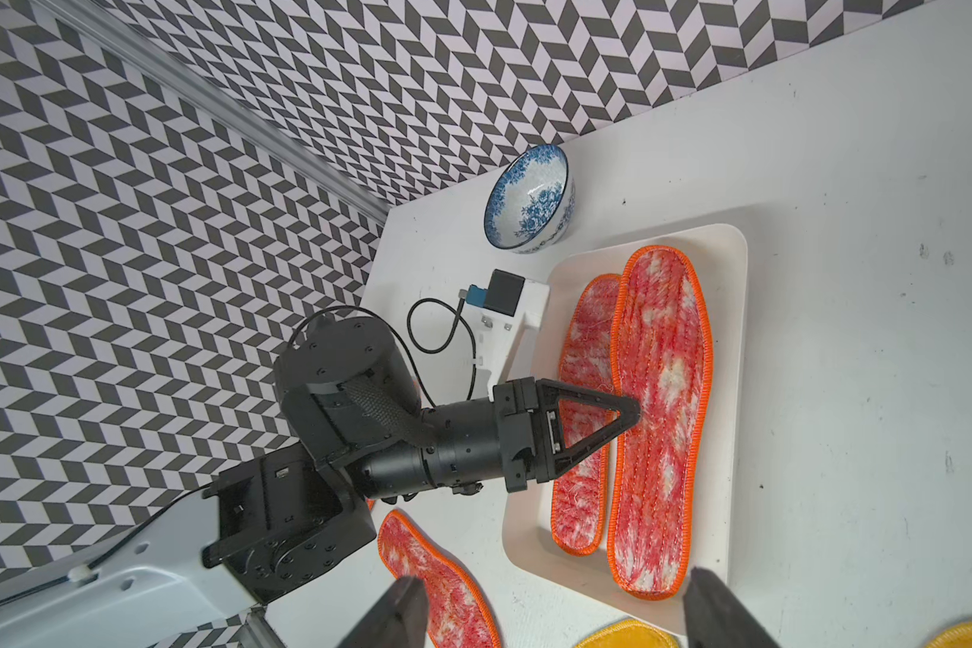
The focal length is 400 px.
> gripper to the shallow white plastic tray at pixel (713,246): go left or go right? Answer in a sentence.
To line up with the shallow white plastic tray at pixel (713,246), the gripper must shift right.
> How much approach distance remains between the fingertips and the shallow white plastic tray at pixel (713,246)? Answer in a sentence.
The gripper's remaining advance to be level with the shallow white plastic tray at pixel (713,246) is 0.268 m.
